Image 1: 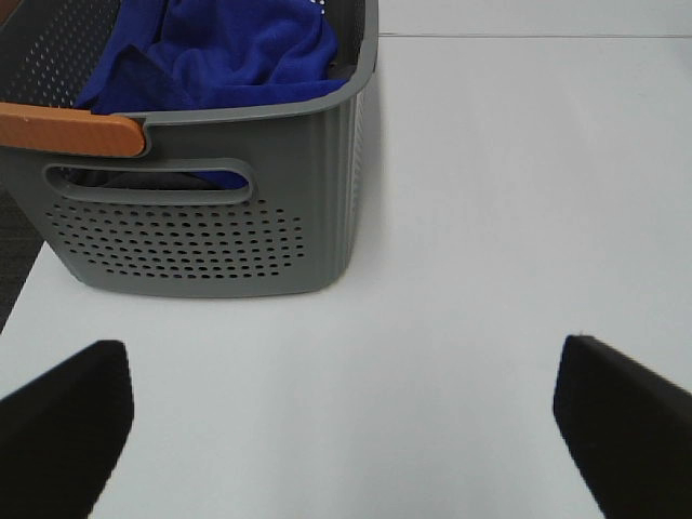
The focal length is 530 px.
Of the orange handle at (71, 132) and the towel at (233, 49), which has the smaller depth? the orange handle
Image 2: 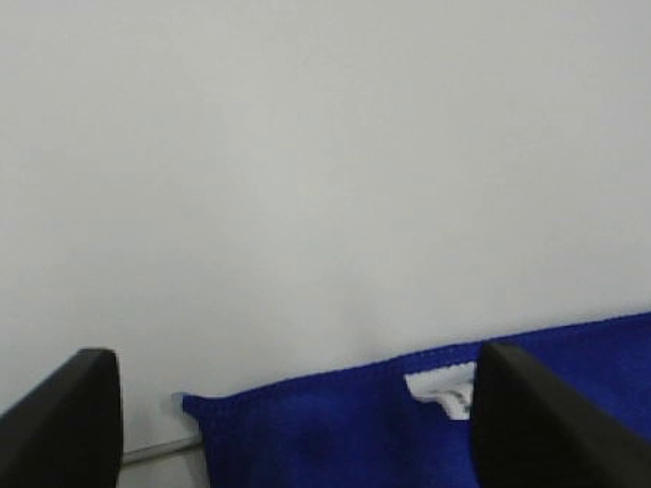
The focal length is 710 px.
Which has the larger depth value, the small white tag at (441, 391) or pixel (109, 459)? the small white tag at (441, 391)
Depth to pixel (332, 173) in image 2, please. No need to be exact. ~25cm
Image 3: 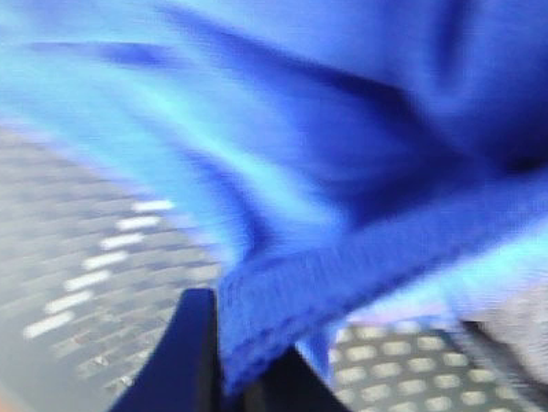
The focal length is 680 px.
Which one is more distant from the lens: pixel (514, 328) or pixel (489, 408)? pixel (489, 408)
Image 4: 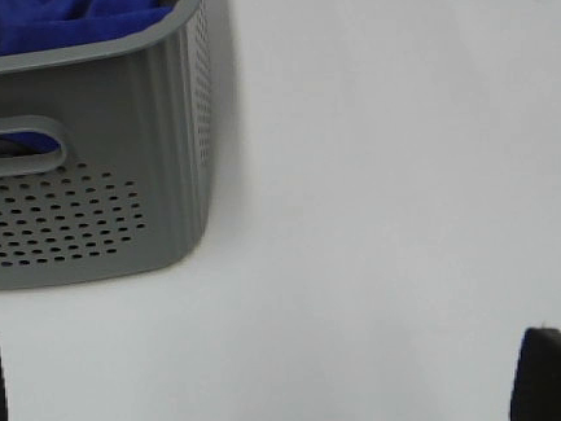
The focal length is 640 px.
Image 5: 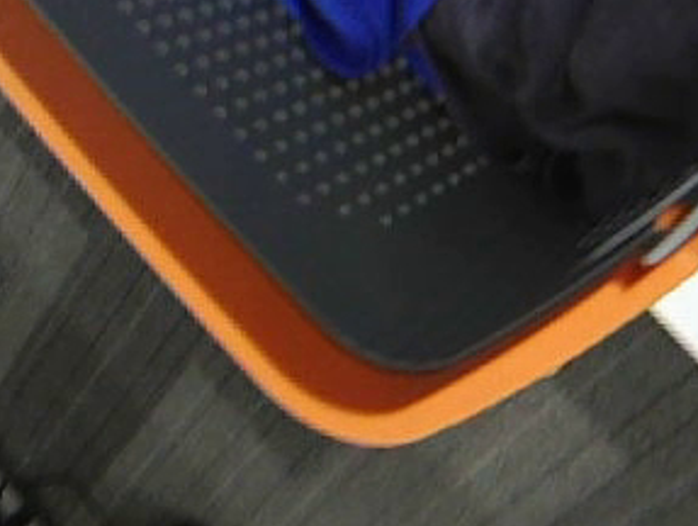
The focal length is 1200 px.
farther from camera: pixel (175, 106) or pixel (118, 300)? pixel (118, 300)
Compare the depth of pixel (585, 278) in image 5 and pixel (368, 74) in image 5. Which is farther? pixel (368, 74) in image 5
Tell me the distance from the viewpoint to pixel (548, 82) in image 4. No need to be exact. ~55cm
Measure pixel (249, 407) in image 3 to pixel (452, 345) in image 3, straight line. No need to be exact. ~21cm
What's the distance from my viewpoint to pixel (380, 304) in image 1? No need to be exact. ~43cm
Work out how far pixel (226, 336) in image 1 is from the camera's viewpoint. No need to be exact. ~41cm
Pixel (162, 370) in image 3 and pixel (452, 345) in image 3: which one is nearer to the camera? pixel (162, 370) in image 3
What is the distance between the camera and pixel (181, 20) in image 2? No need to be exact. ~27cm
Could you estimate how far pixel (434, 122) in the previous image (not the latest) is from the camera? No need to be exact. ~52cm
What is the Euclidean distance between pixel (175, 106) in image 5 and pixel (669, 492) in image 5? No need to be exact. ~93cm
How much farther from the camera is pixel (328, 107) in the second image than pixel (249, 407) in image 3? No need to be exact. 18cm
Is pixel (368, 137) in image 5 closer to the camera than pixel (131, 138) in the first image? no
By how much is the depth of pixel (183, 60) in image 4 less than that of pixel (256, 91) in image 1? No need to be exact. 15cm
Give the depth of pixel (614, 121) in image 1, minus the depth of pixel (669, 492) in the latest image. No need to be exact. -62cm
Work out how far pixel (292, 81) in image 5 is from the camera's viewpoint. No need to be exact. ~43cm
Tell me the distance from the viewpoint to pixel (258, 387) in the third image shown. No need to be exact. ~9cm
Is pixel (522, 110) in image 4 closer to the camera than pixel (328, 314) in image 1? no
